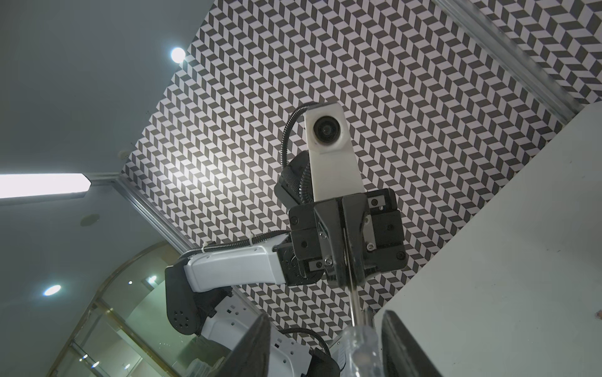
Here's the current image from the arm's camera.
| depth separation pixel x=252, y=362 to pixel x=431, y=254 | 549 millimetres |
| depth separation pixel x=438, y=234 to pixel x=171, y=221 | 130 millimetres |
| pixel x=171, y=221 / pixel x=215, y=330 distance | 532 millimetres |
